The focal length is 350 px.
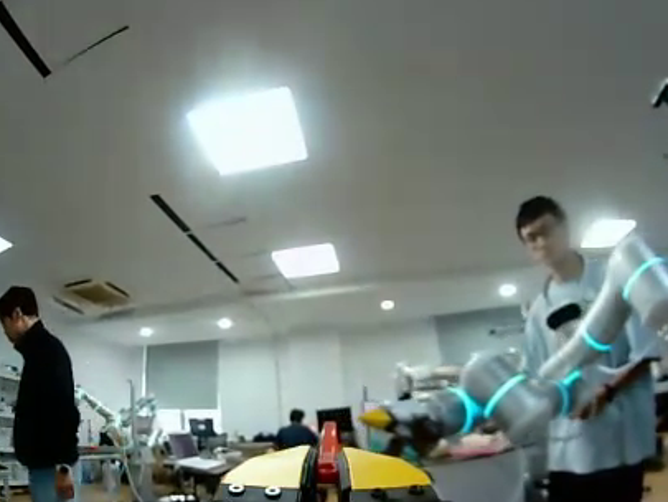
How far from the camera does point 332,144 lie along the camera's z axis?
217.1cm

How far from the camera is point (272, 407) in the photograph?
15.036 ft

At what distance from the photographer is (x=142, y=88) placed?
1.508 metres

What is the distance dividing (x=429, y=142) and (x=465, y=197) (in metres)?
0.808

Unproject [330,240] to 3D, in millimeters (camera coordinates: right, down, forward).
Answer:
(-30, -100, 3252)

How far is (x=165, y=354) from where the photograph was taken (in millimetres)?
5029

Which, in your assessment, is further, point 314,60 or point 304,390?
point 304,390

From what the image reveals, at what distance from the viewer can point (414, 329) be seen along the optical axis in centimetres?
493.7

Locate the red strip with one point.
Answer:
(325, 451)

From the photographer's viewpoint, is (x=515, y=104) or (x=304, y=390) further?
(x=304, y=390)

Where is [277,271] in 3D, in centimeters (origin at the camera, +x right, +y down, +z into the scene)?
(-60.1, 21.7, 372.0)

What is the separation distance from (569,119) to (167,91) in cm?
253.8

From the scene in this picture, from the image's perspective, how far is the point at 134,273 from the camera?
3.282 metres

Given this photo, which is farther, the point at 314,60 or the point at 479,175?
the point at 479,175

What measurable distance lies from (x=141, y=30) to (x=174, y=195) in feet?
4.402

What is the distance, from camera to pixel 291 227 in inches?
117.56

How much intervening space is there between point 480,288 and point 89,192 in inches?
178.68

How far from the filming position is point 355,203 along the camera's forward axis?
2774mm
